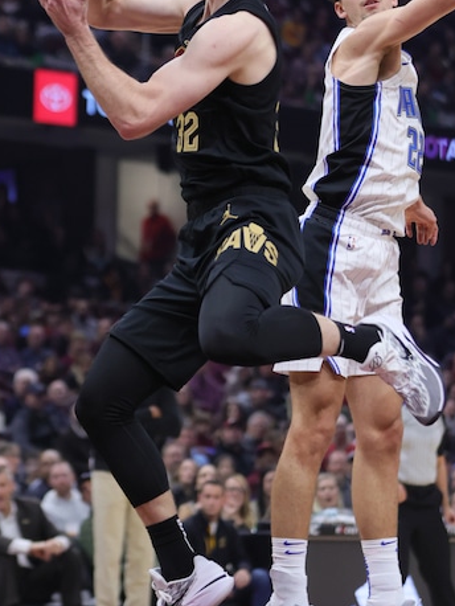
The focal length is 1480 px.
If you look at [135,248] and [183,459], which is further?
[135,248]

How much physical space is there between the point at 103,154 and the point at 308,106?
152 inches

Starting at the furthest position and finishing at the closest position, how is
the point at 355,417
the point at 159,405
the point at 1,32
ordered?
the point at 1,32
the point at 159,405
the point at 355,417

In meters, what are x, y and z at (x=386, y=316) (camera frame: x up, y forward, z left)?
(-0.06, 6.03, -0.65)

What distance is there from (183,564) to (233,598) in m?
5.46

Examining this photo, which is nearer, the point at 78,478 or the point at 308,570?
the point at 308,570

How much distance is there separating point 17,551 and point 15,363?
582cm

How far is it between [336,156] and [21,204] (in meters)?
16.4

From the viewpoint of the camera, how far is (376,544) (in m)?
5.95

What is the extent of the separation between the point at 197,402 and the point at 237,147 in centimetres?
1144

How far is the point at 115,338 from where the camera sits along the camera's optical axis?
528 cm

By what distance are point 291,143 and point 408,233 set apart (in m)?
12.5

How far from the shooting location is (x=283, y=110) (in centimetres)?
1897

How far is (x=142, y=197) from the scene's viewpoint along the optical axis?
22473 mm

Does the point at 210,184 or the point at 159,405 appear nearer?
the point at 210,184

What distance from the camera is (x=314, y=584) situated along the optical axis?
10.4 m

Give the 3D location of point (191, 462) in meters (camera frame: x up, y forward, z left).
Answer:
(-1.23, 11.54, 0.28)

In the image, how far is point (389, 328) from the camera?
5773 millimetres

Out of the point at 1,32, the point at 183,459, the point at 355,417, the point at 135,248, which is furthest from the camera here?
the point at 135,248

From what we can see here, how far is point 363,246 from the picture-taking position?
6.07 metres

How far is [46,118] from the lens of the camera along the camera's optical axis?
17.4 m

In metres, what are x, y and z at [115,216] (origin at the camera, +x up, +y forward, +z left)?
(1.30, 22.27, 1.68)

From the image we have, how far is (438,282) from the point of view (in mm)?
22532
